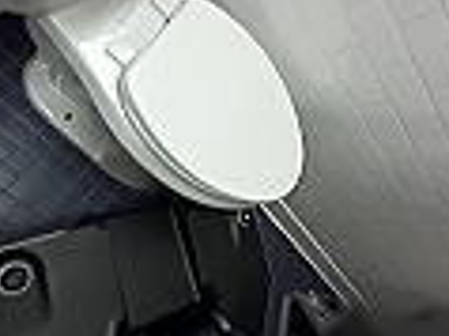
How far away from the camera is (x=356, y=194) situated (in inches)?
39.70

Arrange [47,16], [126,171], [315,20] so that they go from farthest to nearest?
[126,171]
[315,20]
[47,16]

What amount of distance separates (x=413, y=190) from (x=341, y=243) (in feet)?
1.519

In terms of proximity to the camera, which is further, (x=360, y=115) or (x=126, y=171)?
(x=126, y=171)

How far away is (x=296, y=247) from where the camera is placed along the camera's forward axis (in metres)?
1.452

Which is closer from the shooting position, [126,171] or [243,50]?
[243,50]

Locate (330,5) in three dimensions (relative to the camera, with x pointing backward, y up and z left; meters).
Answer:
(-0.648, 0.313, -0.204)

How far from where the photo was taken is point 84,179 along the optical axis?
3.118 ft

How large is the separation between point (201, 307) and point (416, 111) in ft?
2.137

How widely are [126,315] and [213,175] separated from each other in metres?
0.336

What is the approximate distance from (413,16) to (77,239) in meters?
0.736

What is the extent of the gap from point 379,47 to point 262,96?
0.252m

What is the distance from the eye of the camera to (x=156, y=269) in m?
0.770

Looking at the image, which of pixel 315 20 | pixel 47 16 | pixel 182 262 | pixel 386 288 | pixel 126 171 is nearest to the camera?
pixel 47 16

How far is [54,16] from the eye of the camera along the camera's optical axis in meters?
0.565

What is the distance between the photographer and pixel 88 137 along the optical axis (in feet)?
3.161

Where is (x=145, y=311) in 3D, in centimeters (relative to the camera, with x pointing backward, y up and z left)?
(-72.7, -30.8, 17.0)

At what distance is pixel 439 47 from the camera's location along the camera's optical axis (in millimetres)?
588

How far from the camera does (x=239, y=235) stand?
896mm

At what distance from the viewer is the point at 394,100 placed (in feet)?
2.337

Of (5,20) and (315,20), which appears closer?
(315,20)

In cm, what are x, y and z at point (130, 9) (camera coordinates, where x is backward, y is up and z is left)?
(-61.9, 28.4, 16.8)

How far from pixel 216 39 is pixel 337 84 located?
11.58 inches
